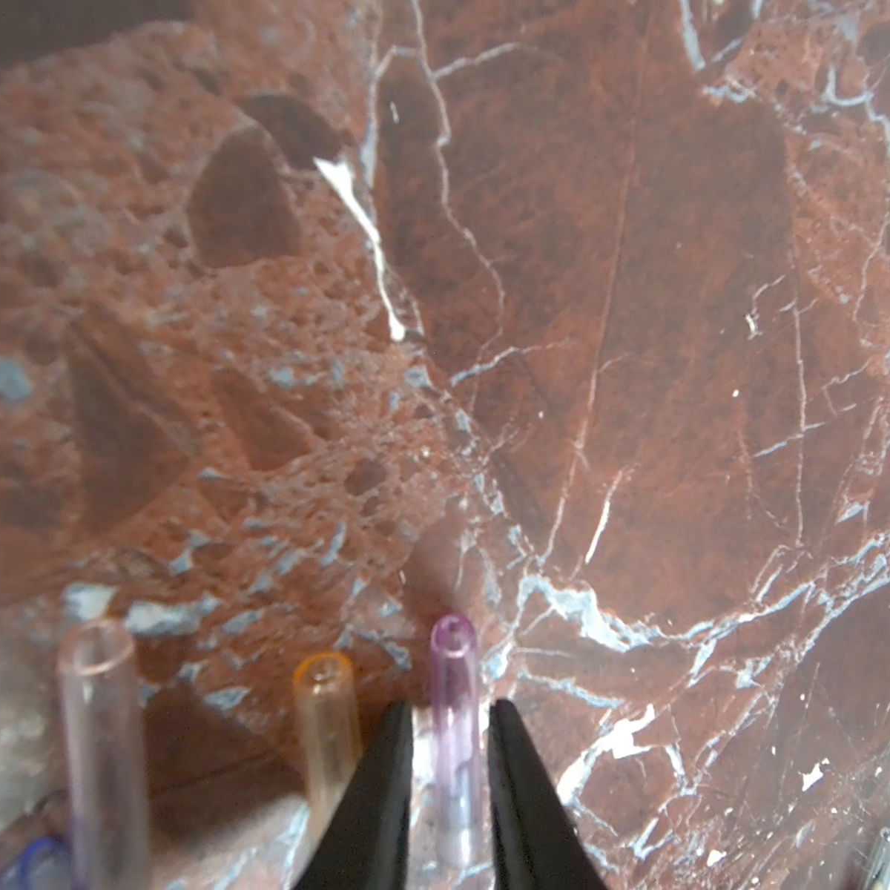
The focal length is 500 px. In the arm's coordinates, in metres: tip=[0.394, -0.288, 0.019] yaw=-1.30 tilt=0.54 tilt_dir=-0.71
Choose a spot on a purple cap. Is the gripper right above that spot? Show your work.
Purple cap: at (453, 679)
Going straight down, the gripper lands at: (439, 714)
Offset right in the image: about 0.003 m
Offset up in the image: about 0.006 m
Image right, in the arm's axes = (cos(yaw), sin(yaw)) = (cos(-1.30), sin(-1.30)) = (0.267, -0.964)
Image up, in the arm's axes = (-sin(yaw), cos(yaw)) = (0.964, 0.267)
Move = offset right * image right + offset up * image up = 0.003 * (0.267, -0.964) + 0.006 * (0.964, 0.267) = (0.007, -0.001) m
New position = tip + move = (0.394, -0.288) + (0.007, -0.001) = (0.401, -0.289) m
Distance to move = sqrt(0.007^2 + (-0.001)^2) = 0.007 m
Lined up (within 0.02 m)? 0.007 < 0.02, so yes
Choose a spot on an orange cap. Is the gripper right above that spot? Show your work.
Orange cap: at (326, 710)
Going straight down, the gripper lands at: (439, 714)
Offset right in the image: about -0.022 m
Offset up in the image: about 0.007 m
Image right, in the arm's axes = (cos(yaw), sin(yaw)) = (cos(-1.30), sin(-1.30)) = (0.267, -0.964)
Image up, in the arm's axes = (-sin(yaw), cos(yaw)) = (0.964, 0.267)
Move = offset right * image right + offset up * image up = -0.022 * (0.267, -0.964) + 0.007 * (0.964, 0.267) = (0.001, 0.023) m
New position = tip + move = (0.394, -0.288) + (0.001, 0.023) = (0.395, -0.265) m
Distance to move = sqrt(0.001^2 + 0.023^2) = 0.023 m
Lined up (within 0.02 m)? 0.023 >= 0.02, so no
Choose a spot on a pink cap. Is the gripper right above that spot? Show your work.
Pink cap: at (97, 710)
Going straight down, the gripper lands at: (439, 714)
Offset right in the image: about -0.055 m
Offset up in the image: about 0.017 m
Image right, in the arm's axes = (cos(yaw), sin(yaw)) = (cos(-1.30), sin(-1.30)) = (0.267, -0.964)
Image up, in the arm's axes = (-sin(yaw), cos(yaw)) = (0.964, 0.267)
Move = offset right * image right + offset up * image up = -0.055 * (0.267, -0.964) + 0.017 * (0.964, 0.267) = (0.002, 0.058) m
New position = tip + move = (0.394, -0.288) + (0.002, 0.058) = (0.396, -0.230) m
Distance to move = sqrt(0.002^2 + 0.058^2) = 0.058 m
Lined up (within 0.02 m)? 0.058 >= 0.02, so no
